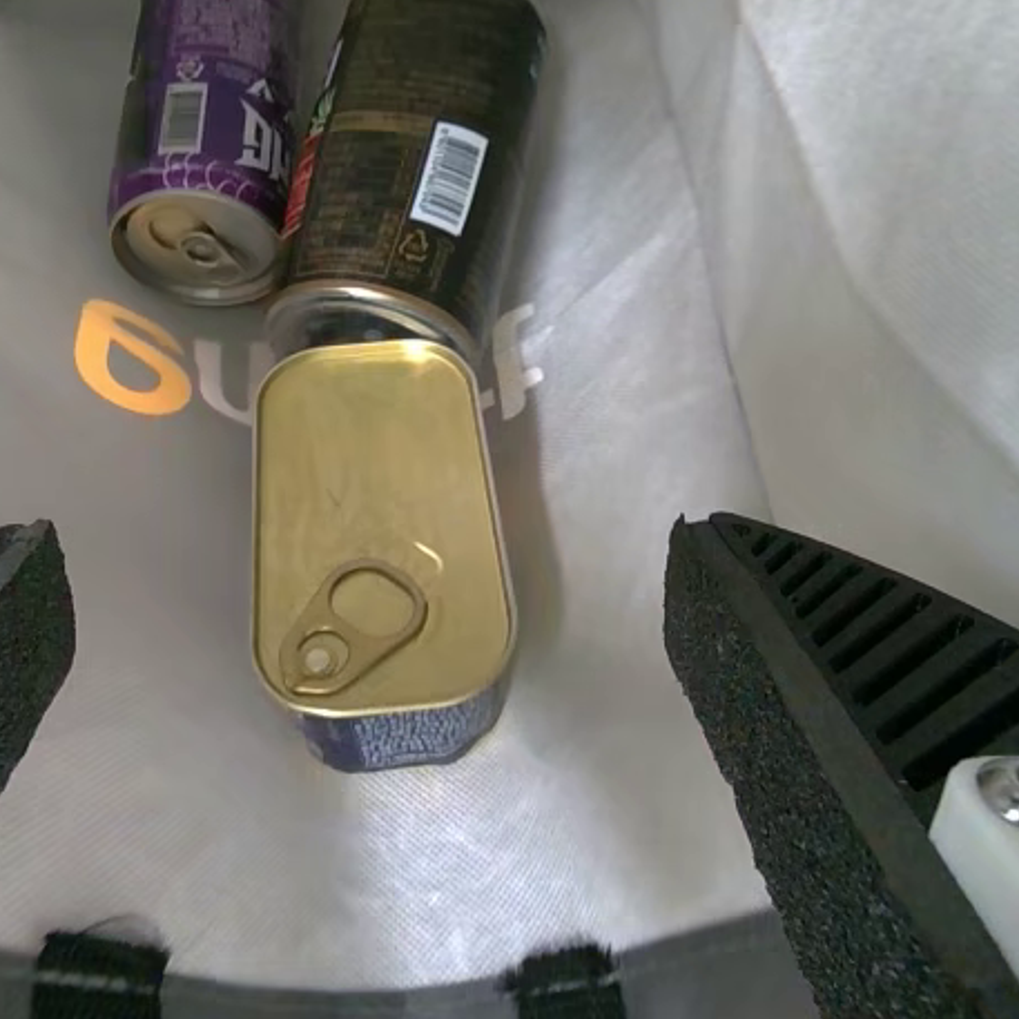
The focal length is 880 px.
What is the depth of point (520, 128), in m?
0.259
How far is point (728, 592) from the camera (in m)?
0.097
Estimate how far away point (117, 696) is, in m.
0.237
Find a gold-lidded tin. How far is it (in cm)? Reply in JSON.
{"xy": [382, 600], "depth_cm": 19.6}
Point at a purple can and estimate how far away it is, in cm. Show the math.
Location: (204, 141)
Edge pixels: (124, 119), (291, 132)
Apparent size = √((291 − 124)² + (132 − 119)²) = 168 px
Physical size ≈ 5.0 cm
Depth = focal length × physical size ÷ apparent size = 880 × 5.0 ÷ 168 = 26.2 cm
